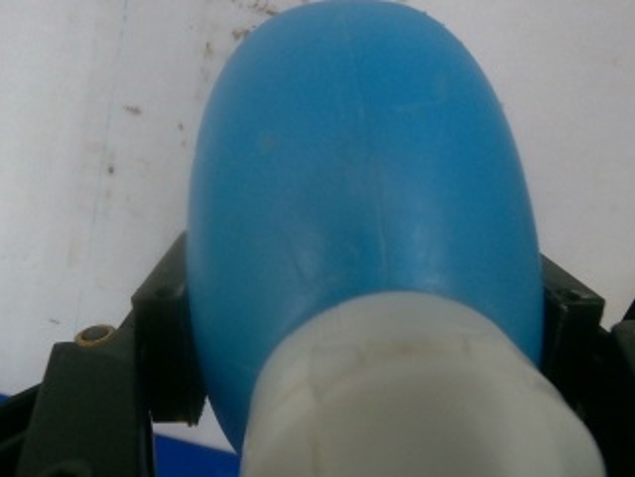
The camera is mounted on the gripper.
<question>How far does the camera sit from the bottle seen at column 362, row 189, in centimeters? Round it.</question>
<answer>7 centimeters</answer>
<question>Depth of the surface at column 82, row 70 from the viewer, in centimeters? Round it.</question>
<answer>19 centimeters</answer>
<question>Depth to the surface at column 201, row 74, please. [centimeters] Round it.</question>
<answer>20 centimeters</answer>
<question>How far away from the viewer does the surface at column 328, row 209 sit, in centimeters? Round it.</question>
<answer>7 centimeters</answer>
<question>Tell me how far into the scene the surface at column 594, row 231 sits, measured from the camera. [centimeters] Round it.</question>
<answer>23 centimeters</answer>
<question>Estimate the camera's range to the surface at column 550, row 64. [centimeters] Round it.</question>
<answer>20 centimeters</answer>
